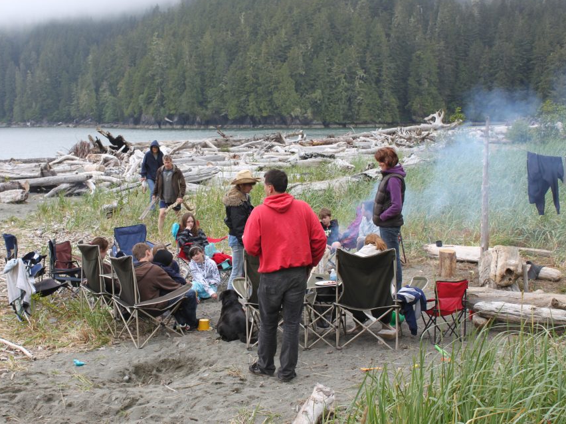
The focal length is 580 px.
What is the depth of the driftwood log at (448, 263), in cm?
667.2
